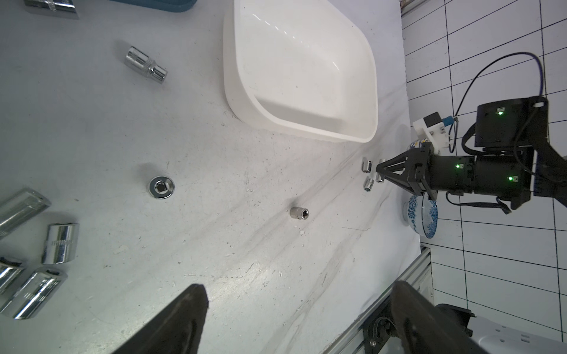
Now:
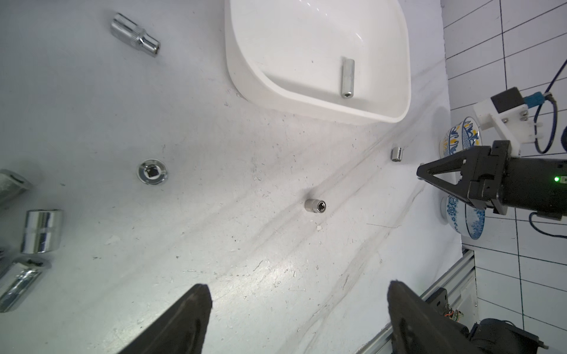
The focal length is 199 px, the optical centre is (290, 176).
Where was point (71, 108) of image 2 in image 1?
[86, 129]
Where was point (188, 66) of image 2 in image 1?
[190, 91]
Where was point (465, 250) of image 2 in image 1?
[423, 248]
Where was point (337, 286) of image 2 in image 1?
[317, 284]
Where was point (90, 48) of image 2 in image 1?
[104, 76]
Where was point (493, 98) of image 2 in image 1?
moved
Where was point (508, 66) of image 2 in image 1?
[454, 93]
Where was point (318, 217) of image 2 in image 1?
[301, 223]
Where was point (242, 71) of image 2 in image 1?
[241, 101]
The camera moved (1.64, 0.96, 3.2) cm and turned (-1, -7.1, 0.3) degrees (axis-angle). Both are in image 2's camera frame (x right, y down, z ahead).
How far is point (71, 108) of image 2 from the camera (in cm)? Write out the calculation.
Same point in image 1: (86, 129)
Lens distortion: small
With the camera's turn undone = (86, 129) rotated by (1, 7.1, -0.3) degrees = (130, 131)
Disparity in x = 130 − 71 = 59 px
Pixels from centre = 130 − 290 = -160 px
Depth = (focal length × move right − pixels from centre × move ahead) / disparity = (199 × 1.64 − (-160) × 3.2) / 59 = (326.36 − (-512)) / 59 = 838.36 / 59 = 14.2 cm
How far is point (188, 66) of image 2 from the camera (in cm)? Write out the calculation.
Same point in image 1: (190, 91)
Lens distortion: small, but non-square pixels can throw off triangulation
Depth ≈ 18.4 cm
